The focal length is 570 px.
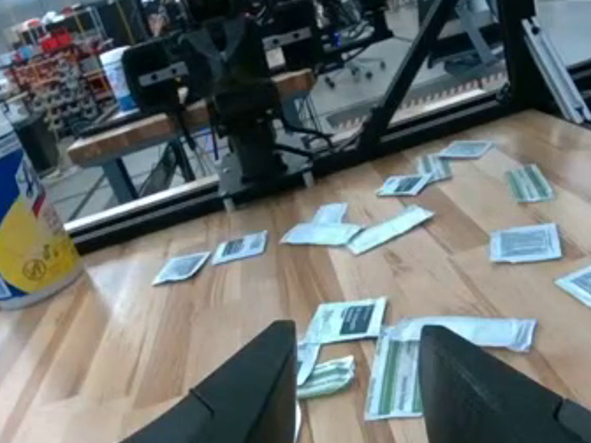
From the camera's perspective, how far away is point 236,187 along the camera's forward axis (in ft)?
2.496

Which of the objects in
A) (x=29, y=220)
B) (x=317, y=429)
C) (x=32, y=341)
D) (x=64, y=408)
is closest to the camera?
(x=317, y=429)

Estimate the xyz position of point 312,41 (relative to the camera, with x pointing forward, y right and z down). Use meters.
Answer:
(0.590, 0.018, -0.182)

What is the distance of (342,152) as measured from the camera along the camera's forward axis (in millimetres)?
765

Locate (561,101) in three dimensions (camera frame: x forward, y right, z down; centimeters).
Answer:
(68.0, 32.0, -14.4)

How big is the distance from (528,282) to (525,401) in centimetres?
36.4

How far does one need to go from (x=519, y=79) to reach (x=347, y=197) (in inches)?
11.39

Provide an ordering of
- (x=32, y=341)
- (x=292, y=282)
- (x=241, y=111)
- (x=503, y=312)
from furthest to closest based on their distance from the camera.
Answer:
(x=241, y=111), (x=32, y=341), (x=292, y=282), (x=503, y=312)

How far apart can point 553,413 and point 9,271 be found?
2.230 feet

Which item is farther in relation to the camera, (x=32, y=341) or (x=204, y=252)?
(x=204, y=252)

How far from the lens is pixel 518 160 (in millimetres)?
614

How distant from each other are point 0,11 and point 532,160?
5048 millimetres

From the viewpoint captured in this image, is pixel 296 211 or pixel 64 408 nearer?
pixel 64 408

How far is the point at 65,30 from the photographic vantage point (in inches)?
179.88

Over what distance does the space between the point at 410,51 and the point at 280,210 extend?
262 millimetres

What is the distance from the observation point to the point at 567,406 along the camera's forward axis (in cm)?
6.9

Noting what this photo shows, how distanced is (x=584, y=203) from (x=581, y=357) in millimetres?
207

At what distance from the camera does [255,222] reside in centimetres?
69.1

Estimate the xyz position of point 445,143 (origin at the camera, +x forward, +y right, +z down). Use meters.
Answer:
(0.743, 0.196, -0.101)

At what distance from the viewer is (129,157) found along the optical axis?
2.089 m

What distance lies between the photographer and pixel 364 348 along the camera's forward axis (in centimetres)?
39.6

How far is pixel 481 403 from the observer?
2.96 inches

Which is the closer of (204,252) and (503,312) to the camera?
(503,312)
